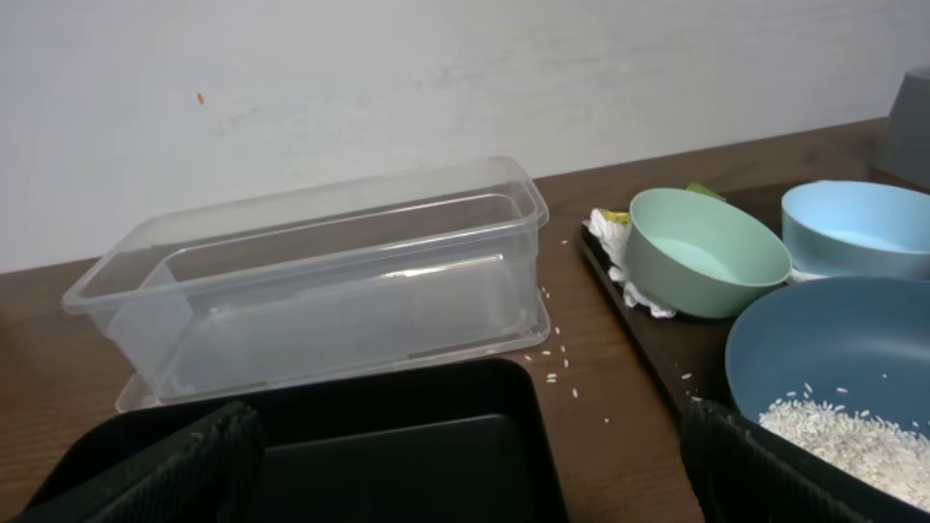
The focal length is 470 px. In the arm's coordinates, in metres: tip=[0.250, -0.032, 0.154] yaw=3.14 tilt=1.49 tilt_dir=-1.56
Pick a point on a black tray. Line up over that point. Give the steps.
Black tray: at (414, 445)
Spot straight below the gripper: below the image
Error right in the image ≈ -0.050 m
Error up in the image ≈ 0.123 m
Image right, in the arm's axes = (cos(yaw), sin(yaw)) = (cos(3.14), sin(3.14)) = (-1.000, 0.002)
Image up, in the arm's axes = (-sin(yaw), cos(yaw)) = (-0.002, -1.000)
Move = error right × image right + error up × image up = -0.050 × (-1.000, 0.002) + 0.123 × (-0.002, -1.000) = (0.050, -0.123) m
New position = tip + move = (0.250, -0.032) + (0.050, -0.123) = (0.300, -0.155) m
Length of the move = √(0.050² + (-0.123)²) = 0.133 m
Already lined up (within 0.02 m)? 0.133 ≥ 0.02, so no
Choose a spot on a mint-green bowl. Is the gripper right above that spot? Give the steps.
Mint-green bowl: at (708, 259)
Spot straight below the gripper: below the image
Error right in the image ≈ 0.184 m
Error up in the image ≈ 0.275 m
Image right, in the arm's axes = (cos(yaw), sin(yaw)) = (cos(3.14), sin(3.14)) = (-1.000, 0.002)
Image up, in the arm's axes = (-sin(yaw), cos(yaw)) = (-0.002, -1.000)
Move = error right × image right + error up × image up = 0.184 × (-1.000, 0.002) + 0.275 × (-0.002, -1.000) = (-0.185, -0.275) m
New position = tip + move = (0.250, -0.032) + (-0.185, -0.275) = (0.065, -0.307) m
Length of the move = √((-0.185)² + (-0.275)²) = 0.331 m
Lined up (within 0.02 m)? 0.331 ≥ 0.02, so no
